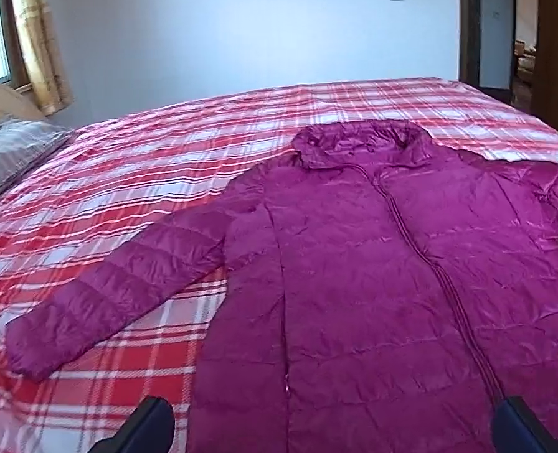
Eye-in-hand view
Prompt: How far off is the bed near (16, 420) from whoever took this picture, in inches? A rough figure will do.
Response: 10 in

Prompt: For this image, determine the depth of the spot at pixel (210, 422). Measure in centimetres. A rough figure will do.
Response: 24 cm

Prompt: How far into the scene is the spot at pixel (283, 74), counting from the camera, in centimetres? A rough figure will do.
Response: 225 cm

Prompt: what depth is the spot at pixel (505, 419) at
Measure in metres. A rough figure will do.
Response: 0.08 m

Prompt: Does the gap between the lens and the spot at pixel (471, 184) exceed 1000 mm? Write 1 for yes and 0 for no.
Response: 0

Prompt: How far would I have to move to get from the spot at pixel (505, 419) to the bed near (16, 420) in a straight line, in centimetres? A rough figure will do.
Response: 37 cm

